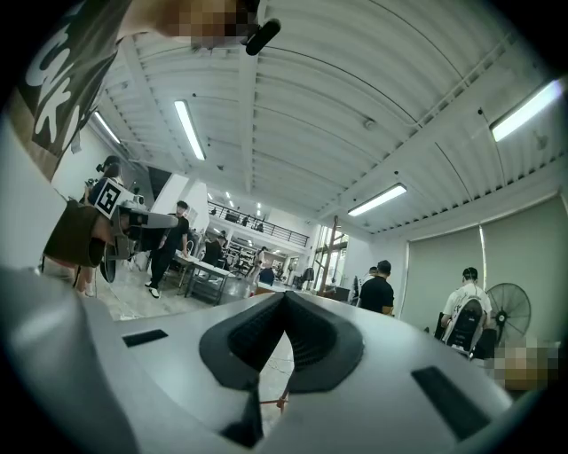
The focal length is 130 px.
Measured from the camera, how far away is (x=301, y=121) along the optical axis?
1418 millimetres

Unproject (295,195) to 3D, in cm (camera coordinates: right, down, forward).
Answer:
(27.2, -72.0, 315.3)

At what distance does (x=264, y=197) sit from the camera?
340.5cm

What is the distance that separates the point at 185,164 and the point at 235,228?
3231 millimetres

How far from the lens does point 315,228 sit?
5530 millimetres

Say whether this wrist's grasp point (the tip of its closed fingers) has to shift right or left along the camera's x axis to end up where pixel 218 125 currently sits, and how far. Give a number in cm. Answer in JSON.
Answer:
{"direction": "left", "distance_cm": 106.0}

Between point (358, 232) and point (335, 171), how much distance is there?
2446 millimetres

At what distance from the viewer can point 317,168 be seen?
6.983 ft

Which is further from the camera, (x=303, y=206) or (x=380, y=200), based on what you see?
(x=303, y=206)

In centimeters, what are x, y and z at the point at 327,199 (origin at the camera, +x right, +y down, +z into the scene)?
(94.0, -58.6, 285.7)

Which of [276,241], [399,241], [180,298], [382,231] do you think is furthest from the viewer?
[276,241]

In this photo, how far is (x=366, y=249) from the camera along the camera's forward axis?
393.0 centimetres

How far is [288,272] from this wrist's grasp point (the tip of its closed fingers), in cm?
589.0

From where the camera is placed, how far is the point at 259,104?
1.308 metres

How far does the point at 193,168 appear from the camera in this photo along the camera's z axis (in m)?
3.085

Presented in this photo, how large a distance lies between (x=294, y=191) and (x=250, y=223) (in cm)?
301.7

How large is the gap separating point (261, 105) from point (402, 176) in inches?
88.29

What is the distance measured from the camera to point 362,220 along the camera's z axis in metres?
3.278

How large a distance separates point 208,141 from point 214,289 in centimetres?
313.4

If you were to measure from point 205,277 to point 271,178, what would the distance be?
275.0 centimetres

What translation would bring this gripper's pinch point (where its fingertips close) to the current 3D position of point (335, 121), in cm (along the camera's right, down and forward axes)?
(61.6, -128.6, 119.0)

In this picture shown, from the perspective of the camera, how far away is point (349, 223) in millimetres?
3723

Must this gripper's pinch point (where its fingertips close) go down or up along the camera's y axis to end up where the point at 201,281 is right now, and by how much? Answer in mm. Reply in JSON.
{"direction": "down", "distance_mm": 1245}

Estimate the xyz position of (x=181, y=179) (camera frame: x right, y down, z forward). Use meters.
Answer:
(-2.984, -1.330, 3.191)

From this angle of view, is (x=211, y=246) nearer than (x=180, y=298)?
No

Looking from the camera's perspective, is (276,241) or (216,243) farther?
(276,241)

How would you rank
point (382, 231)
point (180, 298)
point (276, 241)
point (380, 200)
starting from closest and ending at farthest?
point (380, 200), point (180, 298), point (382, 231), point (276, 241)
